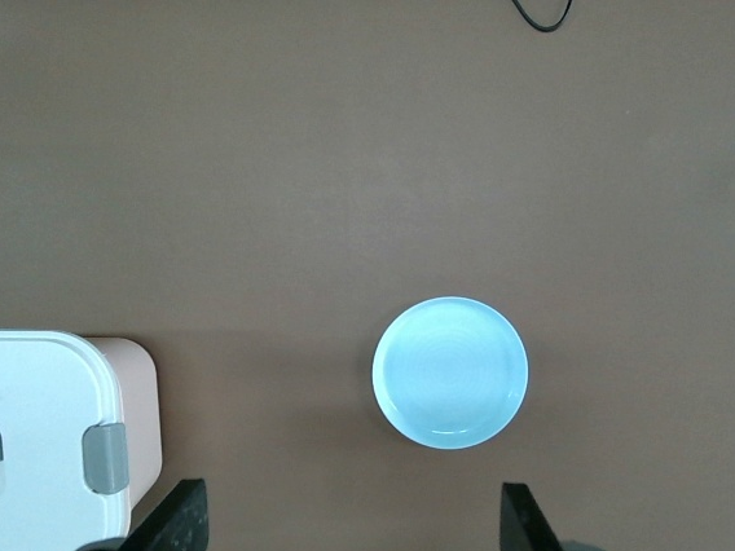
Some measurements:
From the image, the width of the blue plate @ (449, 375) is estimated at 185 millimetres.
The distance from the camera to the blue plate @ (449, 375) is 610 millimetres.
